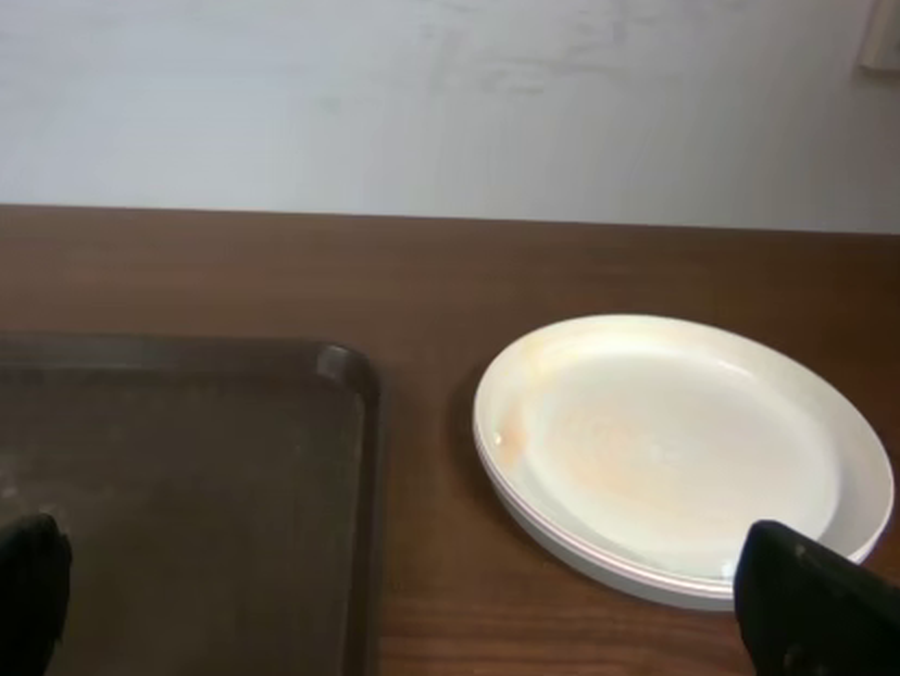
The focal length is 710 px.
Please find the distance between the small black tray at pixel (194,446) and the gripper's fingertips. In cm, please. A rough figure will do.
29
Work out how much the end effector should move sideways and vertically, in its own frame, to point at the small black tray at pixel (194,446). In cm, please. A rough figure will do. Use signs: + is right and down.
-11, 15
